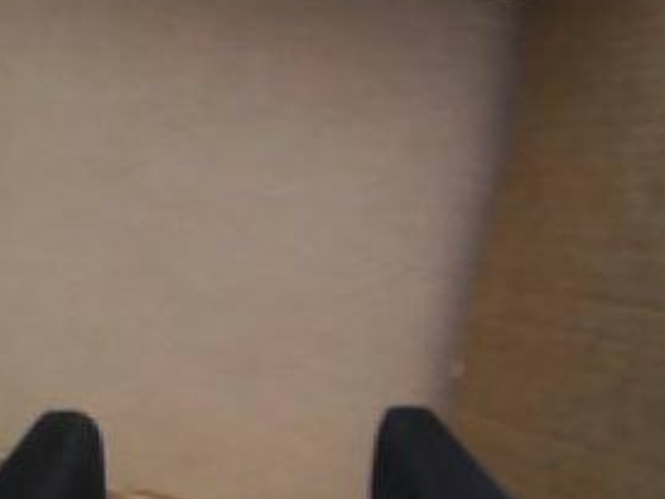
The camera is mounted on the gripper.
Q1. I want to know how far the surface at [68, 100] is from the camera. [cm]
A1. 37.2cm

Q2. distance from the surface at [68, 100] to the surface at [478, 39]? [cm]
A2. 12.9cm

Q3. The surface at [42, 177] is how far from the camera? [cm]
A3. 37.1cm

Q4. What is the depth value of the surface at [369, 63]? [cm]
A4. 36.1cm

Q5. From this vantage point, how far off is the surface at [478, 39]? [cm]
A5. 35.9cm

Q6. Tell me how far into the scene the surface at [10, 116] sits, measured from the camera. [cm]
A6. 37.3cm

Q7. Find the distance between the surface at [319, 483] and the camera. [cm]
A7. 35.1cm

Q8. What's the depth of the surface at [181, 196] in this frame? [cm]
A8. 36.6cm

